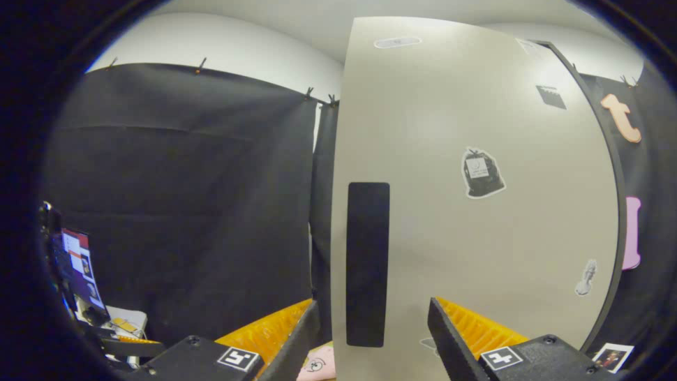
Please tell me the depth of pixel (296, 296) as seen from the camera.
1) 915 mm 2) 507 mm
1)
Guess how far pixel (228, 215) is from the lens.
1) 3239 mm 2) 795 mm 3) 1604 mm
2)
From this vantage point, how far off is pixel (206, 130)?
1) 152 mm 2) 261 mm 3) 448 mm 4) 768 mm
4)
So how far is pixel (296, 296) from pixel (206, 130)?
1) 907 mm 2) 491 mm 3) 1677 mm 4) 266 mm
1)
